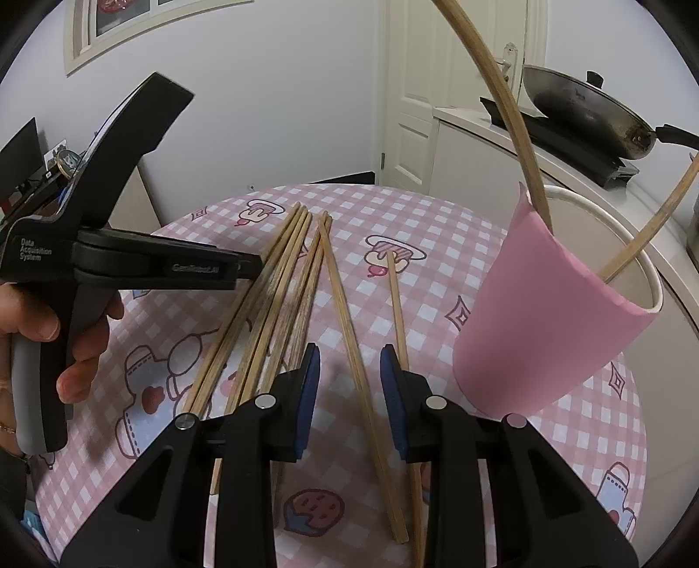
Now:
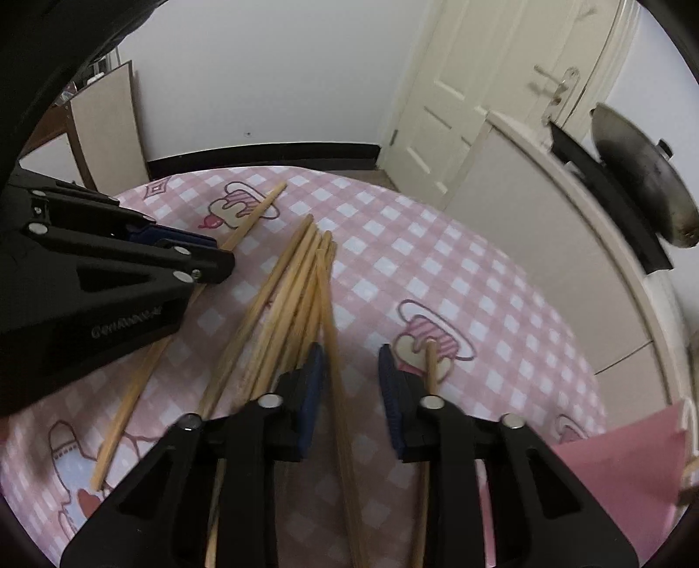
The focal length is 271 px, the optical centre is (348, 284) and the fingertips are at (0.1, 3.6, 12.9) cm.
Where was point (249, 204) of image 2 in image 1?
[265, 209]
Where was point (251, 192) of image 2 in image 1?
[265, 202]
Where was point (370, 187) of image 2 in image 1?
[360, 189]
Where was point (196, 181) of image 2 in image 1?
[226, 204]
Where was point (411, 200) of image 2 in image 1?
[391, 190]
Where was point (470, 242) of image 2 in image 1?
[440, 206]
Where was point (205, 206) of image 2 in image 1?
[236, 215]
